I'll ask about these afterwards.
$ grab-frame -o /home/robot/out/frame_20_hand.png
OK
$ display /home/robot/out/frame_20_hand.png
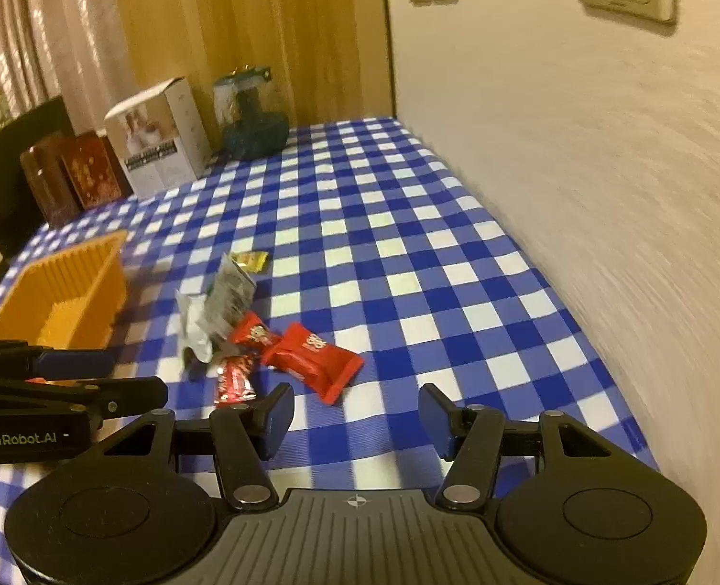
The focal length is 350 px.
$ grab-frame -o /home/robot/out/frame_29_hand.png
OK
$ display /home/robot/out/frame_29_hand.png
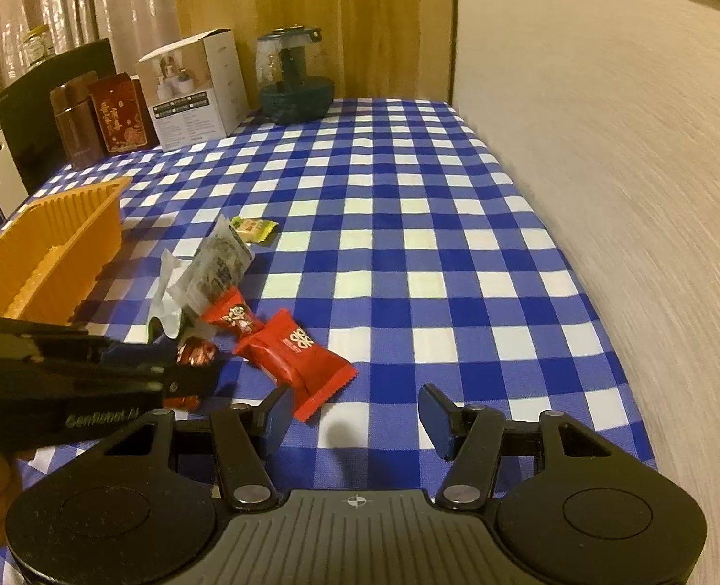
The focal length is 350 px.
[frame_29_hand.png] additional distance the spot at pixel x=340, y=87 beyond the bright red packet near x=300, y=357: 15.9 inches
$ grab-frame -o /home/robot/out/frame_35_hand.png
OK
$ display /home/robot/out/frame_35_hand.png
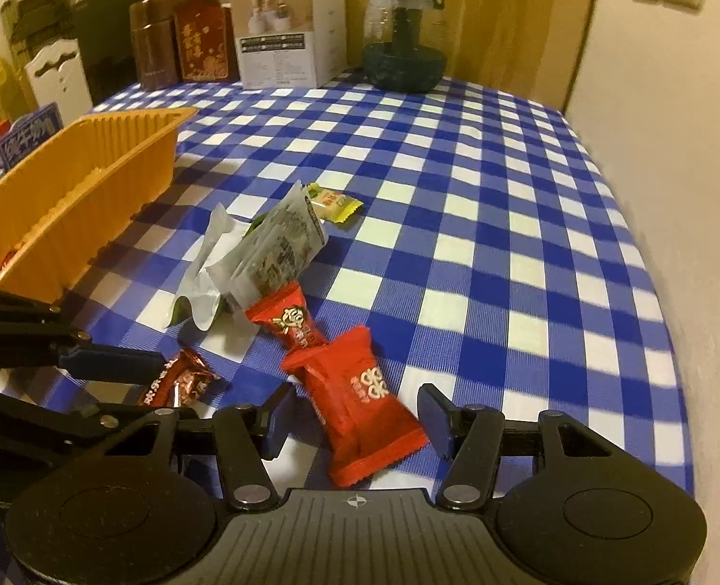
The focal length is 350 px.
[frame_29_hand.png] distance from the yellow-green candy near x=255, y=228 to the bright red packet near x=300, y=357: 6.3 inches
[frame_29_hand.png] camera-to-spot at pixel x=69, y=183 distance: 19.8 inches
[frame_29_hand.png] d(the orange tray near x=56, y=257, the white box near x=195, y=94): 14.9 inches
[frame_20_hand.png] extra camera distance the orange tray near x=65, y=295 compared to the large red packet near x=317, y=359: 4.7 inches
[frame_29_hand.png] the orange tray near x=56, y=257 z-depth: 8.5 inches
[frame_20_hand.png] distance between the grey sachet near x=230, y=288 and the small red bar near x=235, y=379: 3.2 inches
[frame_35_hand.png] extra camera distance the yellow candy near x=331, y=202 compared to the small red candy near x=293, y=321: 3.3 inches
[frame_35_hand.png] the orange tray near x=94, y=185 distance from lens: 7.4 inches
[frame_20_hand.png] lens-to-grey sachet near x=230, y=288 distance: 11.4 inches
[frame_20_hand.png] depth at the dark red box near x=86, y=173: 20.6 inches
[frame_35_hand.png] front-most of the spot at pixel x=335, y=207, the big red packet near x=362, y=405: the big red packet near x=362, y=405
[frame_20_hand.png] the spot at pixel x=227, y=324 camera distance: 10.7 inches
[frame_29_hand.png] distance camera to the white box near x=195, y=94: 18.3 inches
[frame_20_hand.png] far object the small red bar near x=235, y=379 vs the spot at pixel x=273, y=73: the spot at pixel x=273, y=73
